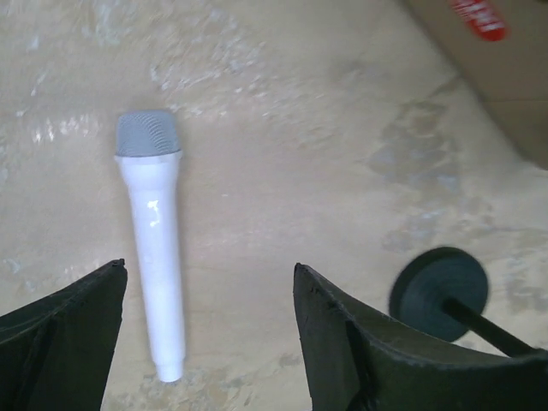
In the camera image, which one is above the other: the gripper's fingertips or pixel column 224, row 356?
In the camera image, the gripper's fingertips are above pixel column 224, row 356.

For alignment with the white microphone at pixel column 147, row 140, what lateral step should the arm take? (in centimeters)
4.8 centimeters to the left, roughly.

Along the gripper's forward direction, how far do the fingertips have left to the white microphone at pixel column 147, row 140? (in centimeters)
The white microphone at pixel column 147, row 140: 12.4 centimeters.

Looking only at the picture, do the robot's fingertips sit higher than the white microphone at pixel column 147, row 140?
No.

